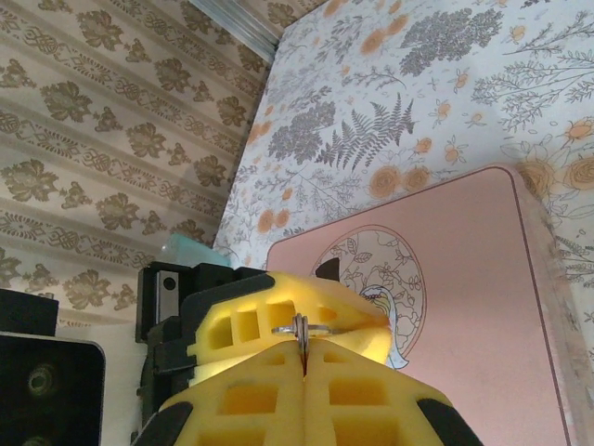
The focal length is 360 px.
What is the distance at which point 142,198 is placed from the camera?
666 mm

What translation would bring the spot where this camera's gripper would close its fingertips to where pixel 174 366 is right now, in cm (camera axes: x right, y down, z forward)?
(-4.6, 1.6, 3.5)

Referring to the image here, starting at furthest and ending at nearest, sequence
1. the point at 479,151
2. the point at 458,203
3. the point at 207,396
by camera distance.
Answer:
the point at 479,151 > the point at 458,203 > the point at 207,396

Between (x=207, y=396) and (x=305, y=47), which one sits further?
(x=305, y=47)

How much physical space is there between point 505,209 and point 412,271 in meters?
0.071

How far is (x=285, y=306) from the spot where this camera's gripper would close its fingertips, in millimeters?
30

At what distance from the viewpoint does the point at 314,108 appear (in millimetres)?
573

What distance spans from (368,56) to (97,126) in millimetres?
462

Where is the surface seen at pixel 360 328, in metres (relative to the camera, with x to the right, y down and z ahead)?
(0.018, 0.031, 0.107)

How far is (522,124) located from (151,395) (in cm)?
34.6

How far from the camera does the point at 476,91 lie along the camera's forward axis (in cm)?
36.4

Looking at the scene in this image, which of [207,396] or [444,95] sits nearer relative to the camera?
[207,396]

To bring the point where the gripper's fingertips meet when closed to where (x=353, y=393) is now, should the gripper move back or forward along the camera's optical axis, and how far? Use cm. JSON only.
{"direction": "back", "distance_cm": 2.2}

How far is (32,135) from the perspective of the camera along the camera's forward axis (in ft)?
1.833

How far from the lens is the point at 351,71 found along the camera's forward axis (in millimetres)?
535

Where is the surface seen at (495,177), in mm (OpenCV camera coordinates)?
(125, -29, 230)

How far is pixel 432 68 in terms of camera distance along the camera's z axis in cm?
41.8

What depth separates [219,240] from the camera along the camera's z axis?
2.142 feet

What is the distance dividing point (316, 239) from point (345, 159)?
0.586 ft

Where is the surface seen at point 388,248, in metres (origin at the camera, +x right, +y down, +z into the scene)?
(0.067, 0.019, 0.272)

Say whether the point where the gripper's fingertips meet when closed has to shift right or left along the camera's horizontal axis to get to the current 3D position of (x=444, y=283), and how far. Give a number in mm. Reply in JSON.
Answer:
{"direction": "right", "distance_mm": 91}

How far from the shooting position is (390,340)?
0.360ft

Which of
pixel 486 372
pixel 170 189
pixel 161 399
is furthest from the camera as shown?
pixel 170 189

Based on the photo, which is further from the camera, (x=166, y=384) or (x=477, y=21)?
(x=477, y=21)

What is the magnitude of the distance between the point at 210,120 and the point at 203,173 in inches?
4.40

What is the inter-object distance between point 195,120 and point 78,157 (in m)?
0.227

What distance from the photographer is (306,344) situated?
8.5 centimetres
